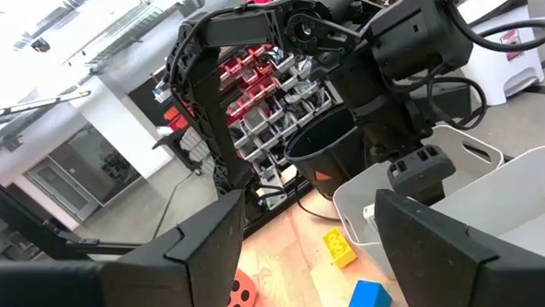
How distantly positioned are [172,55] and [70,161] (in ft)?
17.455

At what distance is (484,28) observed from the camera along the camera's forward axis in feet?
5.150

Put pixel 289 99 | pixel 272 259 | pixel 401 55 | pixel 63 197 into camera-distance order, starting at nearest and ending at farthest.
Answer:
pixel 401 55 < pixel 272 259 < pixel 289 99 < pixel 63 197

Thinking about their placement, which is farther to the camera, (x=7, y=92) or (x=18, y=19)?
(x=7, y=92)

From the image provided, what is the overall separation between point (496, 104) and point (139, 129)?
15.781ft

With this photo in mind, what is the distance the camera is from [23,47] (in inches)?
144.04

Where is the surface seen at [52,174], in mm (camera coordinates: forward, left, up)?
(4721, 3467, -332)

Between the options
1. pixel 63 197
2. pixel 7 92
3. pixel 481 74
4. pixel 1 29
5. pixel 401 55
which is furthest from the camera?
pixel 63 197

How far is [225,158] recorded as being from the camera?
22.77 inches

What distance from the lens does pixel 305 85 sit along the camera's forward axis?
2.210 m

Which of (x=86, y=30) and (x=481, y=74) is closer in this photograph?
(x=481, y=74)

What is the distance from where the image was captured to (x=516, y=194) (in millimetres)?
313

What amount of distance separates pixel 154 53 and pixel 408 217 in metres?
5.262

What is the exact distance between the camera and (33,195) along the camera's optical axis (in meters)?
4.673

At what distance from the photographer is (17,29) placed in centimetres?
339.7

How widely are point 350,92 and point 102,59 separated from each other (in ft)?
17.294

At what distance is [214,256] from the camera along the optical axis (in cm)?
7.3

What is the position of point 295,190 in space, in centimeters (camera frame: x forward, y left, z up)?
(67.5, -5.2, -8.3)

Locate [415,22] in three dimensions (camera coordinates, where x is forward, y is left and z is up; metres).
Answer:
(0.243, -0.120, 0.110)

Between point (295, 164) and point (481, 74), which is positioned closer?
point (295, 164)

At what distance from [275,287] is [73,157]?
5335mm

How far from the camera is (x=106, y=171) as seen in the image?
493.5 centimetres

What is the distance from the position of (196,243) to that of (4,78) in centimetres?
491.5
